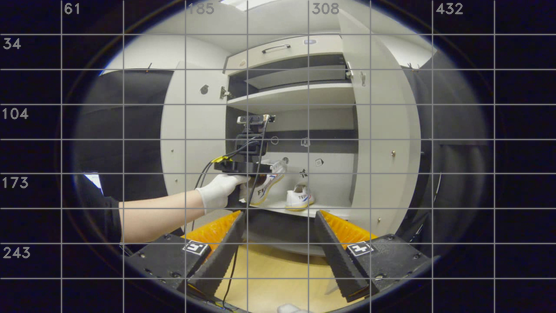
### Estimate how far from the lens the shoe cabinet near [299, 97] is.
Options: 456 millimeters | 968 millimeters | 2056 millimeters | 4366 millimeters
456 millimeters

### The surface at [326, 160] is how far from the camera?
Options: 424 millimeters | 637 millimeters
637 millimeters

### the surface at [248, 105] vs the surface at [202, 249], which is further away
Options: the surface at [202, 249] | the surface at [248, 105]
the surface at [248, 105]

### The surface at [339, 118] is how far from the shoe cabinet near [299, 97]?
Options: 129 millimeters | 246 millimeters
246 millimeters

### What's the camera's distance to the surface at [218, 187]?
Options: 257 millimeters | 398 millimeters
257 millimeters

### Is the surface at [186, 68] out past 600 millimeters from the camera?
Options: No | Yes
No

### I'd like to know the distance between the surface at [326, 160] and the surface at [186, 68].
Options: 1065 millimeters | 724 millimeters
724 millimeters

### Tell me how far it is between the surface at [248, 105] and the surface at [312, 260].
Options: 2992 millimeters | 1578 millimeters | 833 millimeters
833 millimeters

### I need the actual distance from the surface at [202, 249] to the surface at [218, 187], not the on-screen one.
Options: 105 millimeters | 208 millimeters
208 millimeters

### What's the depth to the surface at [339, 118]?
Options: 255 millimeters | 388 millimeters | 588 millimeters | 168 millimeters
588 millimeters

